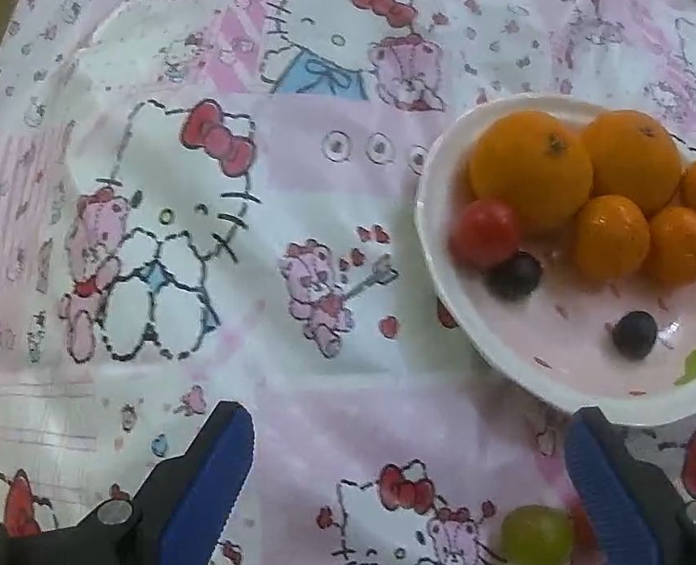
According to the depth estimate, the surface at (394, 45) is 28.2 cm from the camera.
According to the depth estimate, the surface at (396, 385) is 20.4 cm from the camera.
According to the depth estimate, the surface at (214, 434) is 10.2 cm from the camera.
